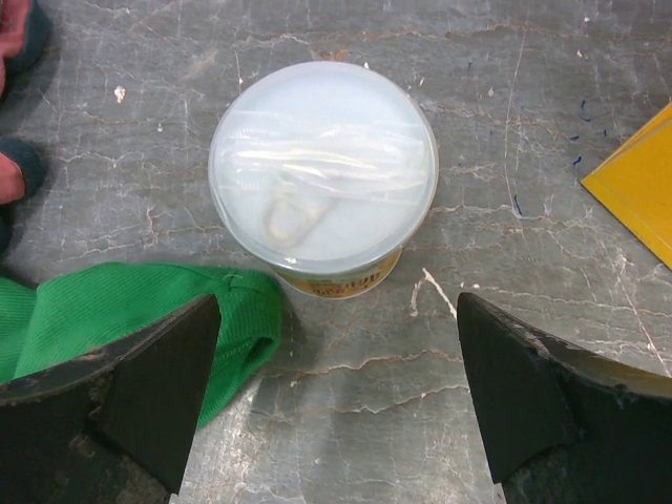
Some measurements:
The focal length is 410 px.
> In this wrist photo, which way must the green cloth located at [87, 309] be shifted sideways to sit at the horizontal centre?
Right
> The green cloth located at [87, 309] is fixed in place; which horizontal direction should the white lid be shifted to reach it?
Left
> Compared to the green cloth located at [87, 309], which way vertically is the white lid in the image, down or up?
Up
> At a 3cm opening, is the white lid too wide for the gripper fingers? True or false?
True
